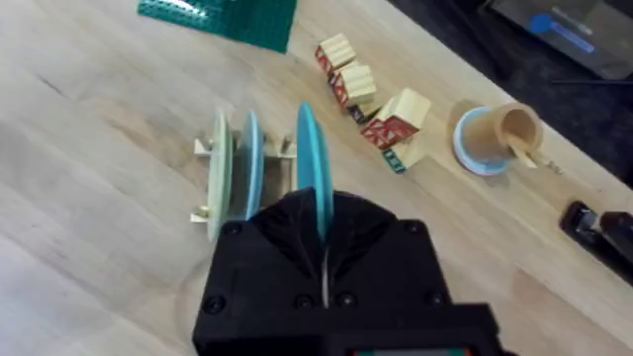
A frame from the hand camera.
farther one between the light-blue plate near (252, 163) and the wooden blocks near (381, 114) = The wooden blocks.
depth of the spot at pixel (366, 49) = 0.430 m.
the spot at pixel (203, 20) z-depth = 0.394 m.
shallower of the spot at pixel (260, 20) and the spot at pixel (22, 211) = The spot at pixel (22, 211).
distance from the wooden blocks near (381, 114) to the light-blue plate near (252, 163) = 0.152 m.
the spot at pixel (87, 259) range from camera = 0.340 m.
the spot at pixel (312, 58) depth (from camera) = 0.415 m.
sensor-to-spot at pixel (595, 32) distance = 1.464 m.
